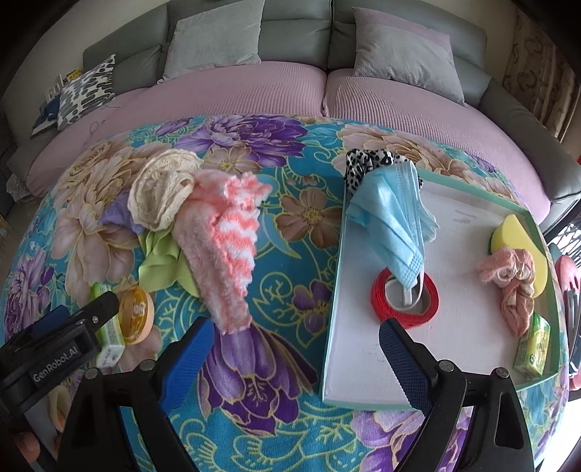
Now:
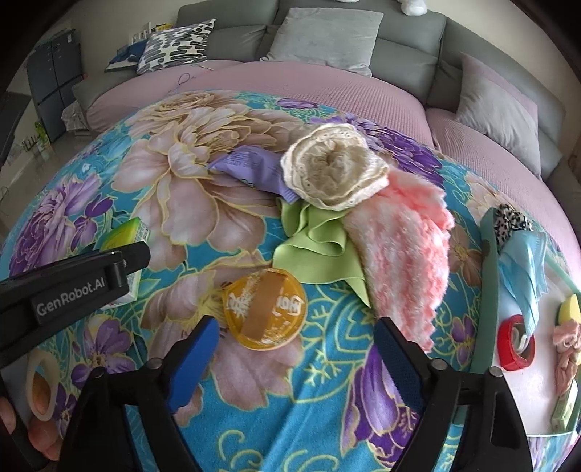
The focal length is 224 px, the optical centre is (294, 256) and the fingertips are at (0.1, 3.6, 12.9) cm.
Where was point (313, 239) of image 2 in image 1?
[158, 255]
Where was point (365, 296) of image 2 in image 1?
[194, 288]
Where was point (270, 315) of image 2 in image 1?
[131, 319]
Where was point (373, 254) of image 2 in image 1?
[188, 255]
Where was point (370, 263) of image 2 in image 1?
[190, 261]
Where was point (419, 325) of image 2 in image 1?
[232, 304]
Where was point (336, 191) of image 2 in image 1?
[155, 216]
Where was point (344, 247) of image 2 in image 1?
[177, 254]
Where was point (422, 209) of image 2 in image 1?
[216, 203]
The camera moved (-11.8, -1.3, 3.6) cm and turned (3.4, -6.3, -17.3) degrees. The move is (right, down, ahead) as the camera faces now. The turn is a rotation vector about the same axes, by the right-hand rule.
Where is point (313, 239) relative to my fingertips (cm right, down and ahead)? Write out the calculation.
Same point in image 1: (158, 255)
Lens distortion: too large to triangulate
Estimated depth ≈ 16.0 cm
Right of the camera = (x - centre x) × depth / focal length = (313 - 294) × 16.0 / 224 = 1.4 cm
Down from the camera = (y - centre y) × depth / focal length = (239 - 256) × 16.0 / 224 = -1.2 cm
From the fingertips = (right, down, depth) - fingertips = (1.4, -1.2, 16.0) - (0.1, 3.6, 12.9) = (1.3, -4.8, 3.1) cm
If I closed now, would that point be between the fingertips? no
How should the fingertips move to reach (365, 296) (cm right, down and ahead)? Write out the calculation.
Same point in image 1: (194, 288)
Lens distortion: too large to triangulate
Estimated depth ≈ 14.2 cm
Right of the camera ≈ 4.7 cm
Down from the camera ≈ 2.6 cm
From the fingertips = (right, down, depth) - fingertips = (4.7, 2.6, 14.2) - (0.1, 3.6, 12.9) = (4.6, -1.0, 1.3) cm
If I closed now, would that point be between the fingertips? maybe
